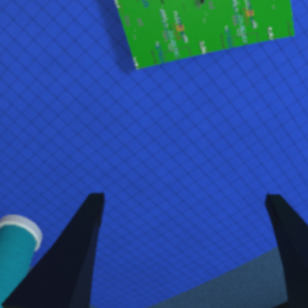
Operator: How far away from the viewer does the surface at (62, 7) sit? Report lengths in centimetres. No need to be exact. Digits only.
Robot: 41
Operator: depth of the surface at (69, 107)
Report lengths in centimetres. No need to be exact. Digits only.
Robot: 49
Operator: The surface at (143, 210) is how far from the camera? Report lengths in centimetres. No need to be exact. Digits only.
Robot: 59
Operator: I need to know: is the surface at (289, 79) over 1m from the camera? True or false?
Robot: false
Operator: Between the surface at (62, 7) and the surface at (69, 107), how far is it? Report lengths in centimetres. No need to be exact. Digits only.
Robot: 14
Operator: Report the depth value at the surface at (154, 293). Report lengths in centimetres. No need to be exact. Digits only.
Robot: 73
